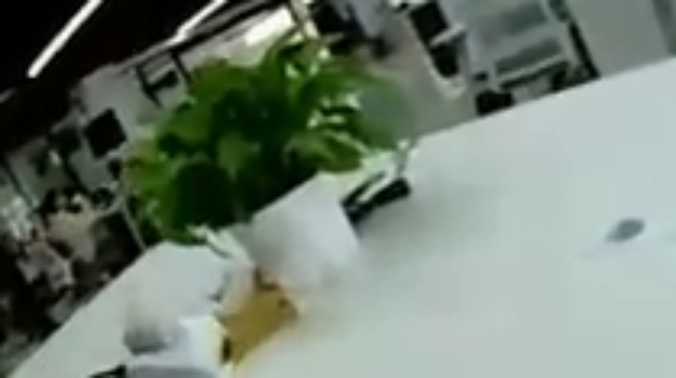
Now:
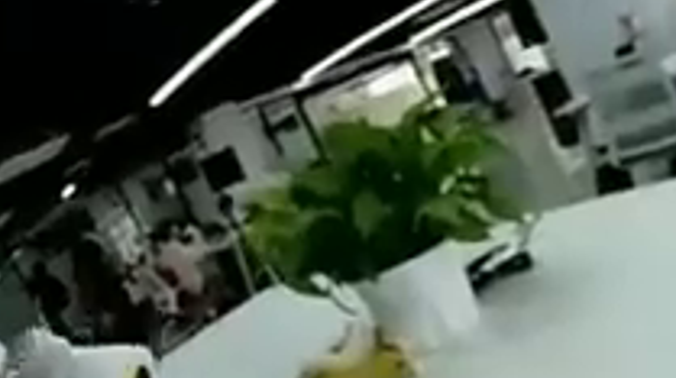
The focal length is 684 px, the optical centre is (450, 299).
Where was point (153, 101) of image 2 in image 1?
[31, 72]
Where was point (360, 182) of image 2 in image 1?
[225, 123]
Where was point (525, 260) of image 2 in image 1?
[402, 186]
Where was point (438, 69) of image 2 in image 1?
[314, 11]
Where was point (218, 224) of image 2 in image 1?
[105, 189]
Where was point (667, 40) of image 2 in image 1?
out of view
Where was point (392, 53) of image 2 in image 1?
out of view
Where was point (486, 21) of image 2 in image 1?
out of view
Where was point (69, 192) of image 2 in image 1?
out of view
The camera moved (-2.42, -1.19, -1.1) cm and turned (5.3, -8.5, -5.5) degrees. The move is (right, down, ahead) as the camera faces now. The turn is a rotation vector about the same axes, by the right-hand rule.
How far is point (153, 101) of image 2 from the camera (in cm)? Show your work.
In image 1: (31, 72)
Lens distortion: too large to triangulate
Estimated depth ≈ 516.2 cm
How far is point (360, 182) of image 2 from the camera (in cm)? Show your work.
In image 1: (225, 123)
Lens distortion: too large to triangulate
Estimated depth ≈ 83.7 cm
